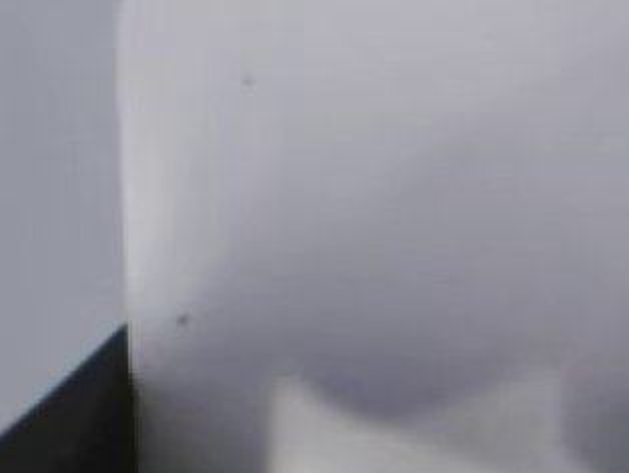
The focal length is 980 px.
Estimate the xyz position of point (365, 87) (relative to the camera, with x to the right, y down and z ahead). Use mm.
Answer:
(5, -14, 92)

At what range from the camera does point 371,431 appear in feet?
0.332

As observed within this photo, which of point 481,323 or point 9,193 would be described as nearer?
point 481,323

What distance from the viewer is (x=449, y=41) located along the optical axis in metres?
0.090

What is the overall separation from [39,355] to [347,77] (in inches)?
4.49

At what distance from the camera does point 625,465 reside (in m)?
0.099

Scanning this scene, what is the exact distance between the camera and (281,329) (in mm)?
98

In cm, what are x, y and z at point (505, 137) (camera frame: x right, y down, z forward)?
(1.8, -0.9, 9.2)

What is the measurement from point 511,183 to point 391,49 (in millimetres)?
17

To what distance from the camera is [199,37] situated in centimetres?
9.3

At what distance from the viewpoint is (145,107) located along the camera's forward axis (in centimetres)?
9.5

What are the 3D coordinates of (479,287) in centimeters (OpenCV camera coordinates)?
(1.6, 0.5, 9.5)

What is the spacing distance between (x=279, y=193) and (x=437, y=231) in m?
0.016

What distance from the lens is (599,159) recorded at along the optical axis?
91 mm

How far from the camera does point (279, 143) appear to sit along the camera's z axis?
0.094m

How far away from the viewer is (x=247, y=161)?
0.095 meters

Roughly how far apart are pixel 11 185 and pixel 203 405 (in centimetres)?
8.9

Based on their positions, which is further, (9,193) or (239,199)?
(9,193)

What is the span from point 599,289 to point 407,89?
0.027 metres

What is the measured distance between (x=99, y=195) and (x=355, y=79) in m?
0.094
